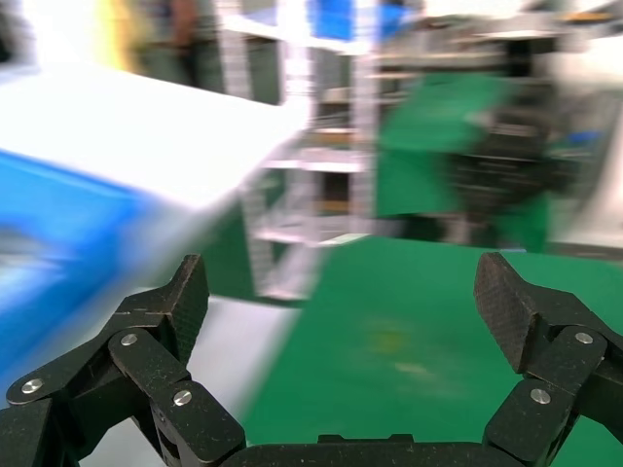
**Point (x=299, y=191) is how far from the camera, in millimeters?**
Looks like 1701 mm.

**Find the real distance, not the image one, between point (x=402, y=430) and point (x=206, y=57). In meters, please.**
The distance is about 3.169 m.

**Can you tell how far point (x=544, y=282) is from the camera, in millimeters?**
Roughly 692 mm from the viewpoint.

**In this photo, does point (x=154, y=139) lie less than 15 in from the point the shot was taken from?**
no

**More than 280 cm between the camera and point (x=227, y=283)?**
no

